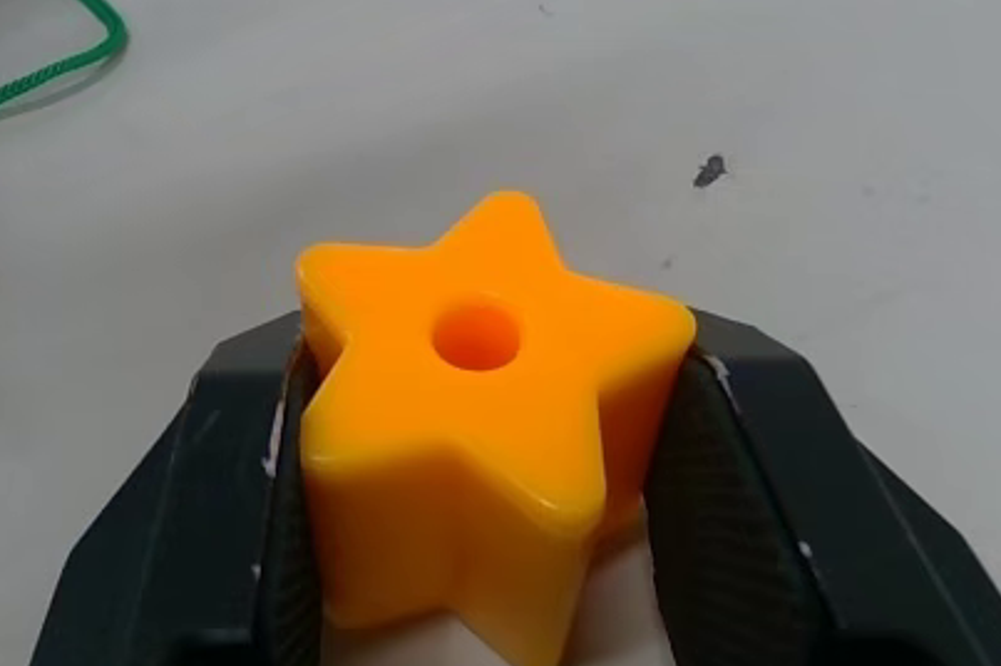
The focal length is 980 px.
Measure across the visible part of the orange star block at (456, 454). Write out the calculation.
Physical span ≈ 4.1 cm
Edges: (415, 618), (522, 194)
Apparent span = sqrt((522 - 415)^2 + (618 - 194)^2) = 437 px
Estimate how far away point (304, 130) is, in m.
0.138
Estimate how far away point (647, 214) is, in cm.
12.4
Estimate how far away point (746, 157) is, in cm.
13.1
